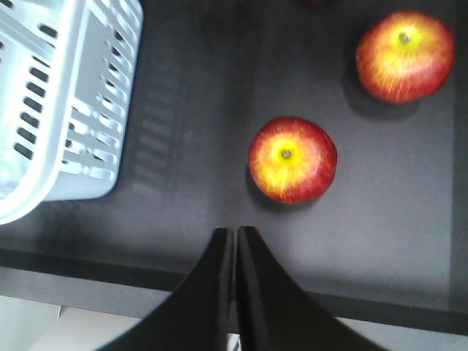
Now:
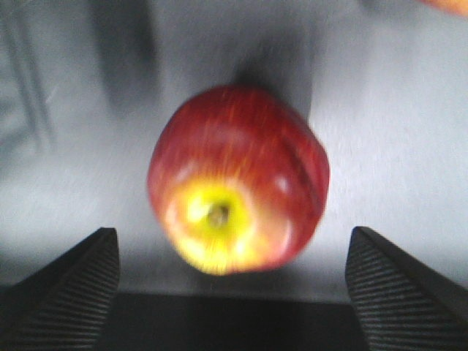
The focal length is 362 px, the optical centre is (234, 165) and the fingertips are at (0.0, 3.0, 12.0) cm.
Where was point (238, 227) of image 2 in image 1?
[294, 160]
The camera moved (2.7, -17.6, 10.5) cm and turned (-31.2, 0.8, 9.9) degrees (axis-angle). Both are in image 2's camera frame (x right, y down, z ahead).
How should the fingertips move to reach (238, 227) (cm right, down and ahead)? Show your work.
Match in image 1: (294, 160)
Lens distortion: small
Corrected for the turn = (294, 160) rotated by (31.2, -0.8, -9.9) degrees = (278, -73)
Parallax in y = -73 - 227 = -300 px
Pixels from centre = -73 - 165 = -238 px
Depth = (focal length * move down - pixels from centre * move ahead) / parallax = (362 * (-17.6) - (-238) * 10.5) / (-300) = (-6371.2 - (-2499)) / (-300) = -3872.2 / (-300) = 12.9 cm
Right of the camera = (x - centre x) * depth / focal length = (238 - 234) * 12.9 / 362 = 0.1 cm
Down from the camera = (y - centre y) * depth / focal length = (227 - 165) * 12.9 / 362 = 2.2 cm
From the fingertips = (right, down, depth) - fingertips = (0.1, 2.2, 12.9) - (0.0, 3.0, 12.0) = (0.1, -0.8, 0.9) cm
Would the fingertips close on that exact spot? maybe
